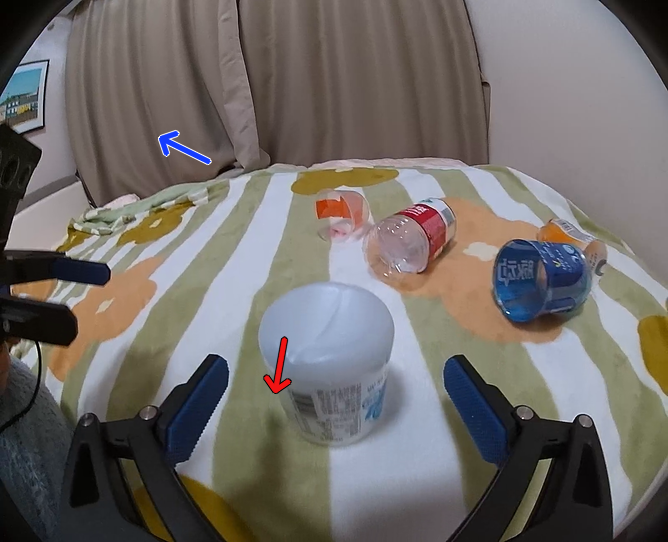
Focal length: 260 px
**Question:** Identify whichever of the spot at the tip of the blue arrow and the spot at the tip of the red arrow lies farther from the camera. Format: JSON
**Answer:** {"result": "spot at the tip of the blue arrow"}

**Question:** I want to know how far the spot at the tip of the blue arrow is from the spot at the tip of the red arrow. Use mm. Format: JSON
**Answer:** {"result_mm": 1127}

